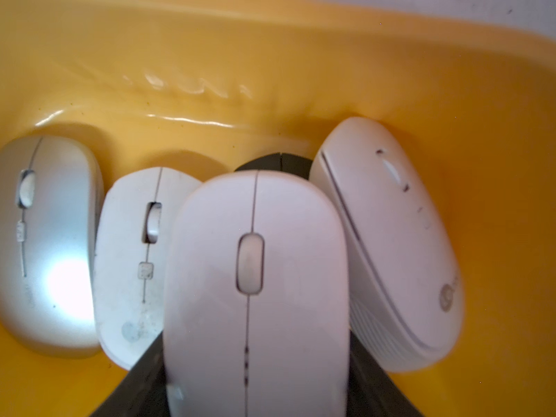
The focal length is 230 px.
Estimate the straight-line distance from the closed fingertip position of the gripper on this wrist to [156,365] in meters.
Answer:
0.046

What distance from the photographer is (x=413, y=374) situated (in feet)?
0.407

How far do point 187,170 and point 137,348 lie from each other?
8.2 cm

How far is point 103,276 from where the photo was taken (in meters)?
0.103

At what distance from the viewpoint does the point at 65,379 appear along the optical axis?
0.114m

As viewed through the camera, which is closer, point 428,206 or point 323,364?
point 323,364

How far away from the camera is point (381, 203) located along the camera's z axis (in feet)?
0.291

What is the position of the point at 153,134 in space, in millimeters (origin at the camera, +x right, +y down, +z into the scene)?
(-64, -35, 116)

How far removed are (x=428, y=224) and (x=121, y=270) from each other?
13.1 centimetres

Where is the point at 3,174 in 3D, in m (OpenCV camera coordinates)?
(-0.128, -0.015, 0.100)

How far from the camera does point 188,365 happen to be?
61mm

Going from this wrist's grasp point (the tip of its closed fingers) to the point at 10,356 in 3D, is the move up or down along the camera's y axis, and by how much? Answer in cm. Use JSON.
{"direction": "down", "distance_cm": 2.1}

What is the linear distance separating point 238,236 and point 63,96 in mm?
115

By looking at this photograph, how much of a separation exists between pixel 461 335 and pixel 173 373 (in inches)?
4.60

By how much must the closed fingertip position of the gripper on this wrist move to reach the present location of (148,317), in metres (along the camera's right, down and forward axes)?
(-0.053, -0.005, 0.007)

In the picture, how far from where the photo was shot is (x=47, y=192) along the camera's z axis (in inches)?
4.05

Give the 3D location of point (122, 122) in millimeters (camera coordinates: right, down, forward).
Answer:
(-80, -41, 114)

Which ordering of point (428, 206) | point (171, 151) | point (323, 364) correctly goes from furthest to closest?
point (171, 151)
point (428, 206)
point (323, 364)

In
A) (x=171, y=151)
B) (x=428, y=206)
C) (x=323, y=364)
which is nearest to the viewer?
(x=323, y=364)

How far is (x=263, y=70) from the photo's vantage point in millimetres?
75

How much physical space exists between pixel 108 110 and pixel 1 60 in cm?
3.7

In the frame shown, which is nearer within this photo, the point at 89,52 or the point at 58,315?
the point at 89,52

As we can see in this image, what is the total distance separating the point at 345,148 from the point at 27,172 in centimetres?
14.4

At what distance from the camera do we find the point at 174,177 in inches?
4.21

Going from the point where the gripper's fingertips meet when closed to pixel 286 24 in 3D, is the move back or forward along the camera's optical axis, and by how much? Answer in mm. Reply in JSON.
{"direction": "back", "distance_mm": 40}

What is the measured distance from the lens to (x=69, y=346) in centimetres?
11.6

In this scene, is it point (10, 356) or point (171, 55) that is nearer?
point (171, 55)
